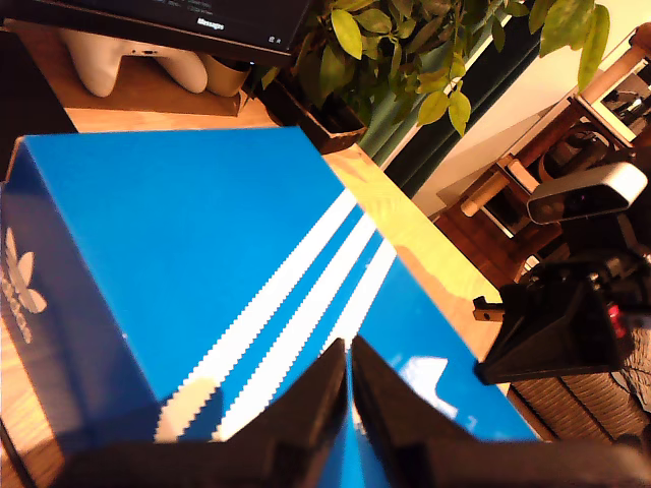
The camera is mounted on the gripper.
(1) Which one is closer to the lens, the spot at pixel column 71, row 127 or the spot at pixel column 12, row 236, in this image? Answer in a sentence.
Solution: That would be the spot at pixel column 12, row 236.
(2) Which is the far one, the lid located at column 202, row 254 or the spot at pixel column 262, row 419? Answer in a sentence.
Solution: The lid located at column 202, row 254 lies farther out.
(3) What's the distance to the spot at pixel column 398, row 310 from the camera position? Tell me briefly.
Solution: Estimated at 31.7 centimeters.
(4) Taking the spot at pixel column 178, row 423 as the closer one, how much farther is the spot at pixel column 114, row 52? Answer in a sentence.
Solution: The gap is 27.8 centimeters.
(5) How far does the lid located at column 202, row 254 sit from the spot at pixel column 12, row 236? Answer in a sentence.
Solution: That's roughly 10.6 centimeters.
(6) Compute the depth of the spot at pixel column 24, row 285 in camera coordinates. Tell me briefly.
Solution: 25.2 centimeters from the camera.
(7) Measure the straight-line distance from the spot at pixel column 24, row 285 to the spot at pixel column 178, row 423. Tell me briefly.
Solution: Around 13.6 centimeters.
